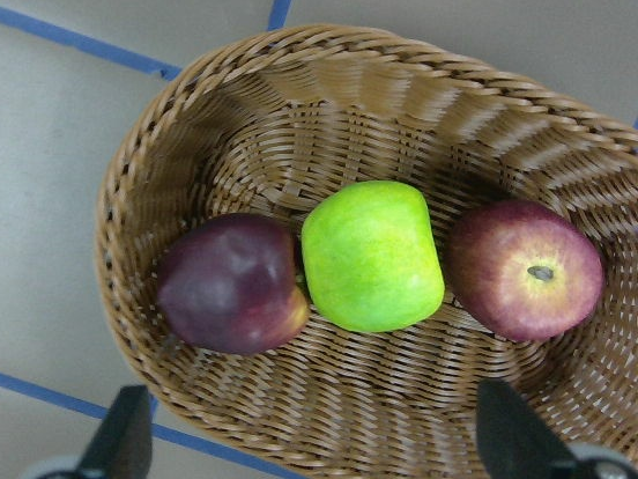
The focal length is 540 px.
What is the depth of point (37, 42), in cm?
33.3
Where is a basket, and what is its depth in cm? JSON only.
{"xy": [282, 117], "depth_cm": 32.2}
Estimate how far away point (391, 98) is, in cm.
29.8
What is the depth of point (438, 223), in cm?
32.8
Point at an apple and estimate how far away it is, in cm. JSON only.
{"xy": [524, 270], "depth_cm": 27.2}
